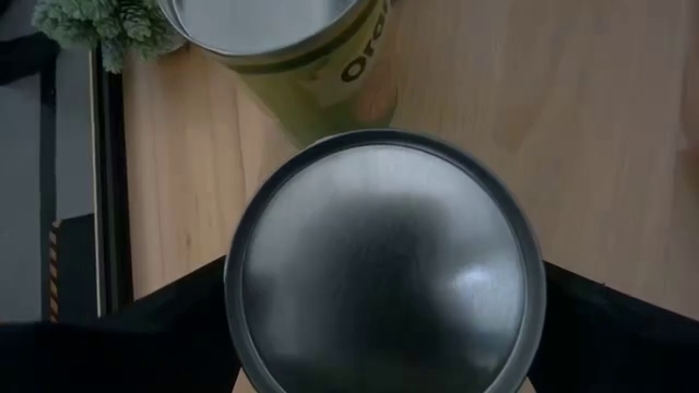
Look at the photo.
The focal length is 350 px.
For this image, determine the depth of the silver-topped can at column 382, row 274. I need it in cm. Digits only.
7.9

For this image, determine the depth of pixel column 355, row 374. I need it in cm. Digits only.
7.6

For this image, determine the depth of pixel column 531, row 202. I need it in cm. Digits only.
16.5

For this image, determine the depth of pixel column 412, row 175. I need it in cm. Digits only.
8.2

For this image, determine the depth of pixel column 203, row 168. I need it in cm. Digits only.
35.6

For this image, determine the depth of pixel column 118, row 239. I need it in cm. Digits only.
35.0

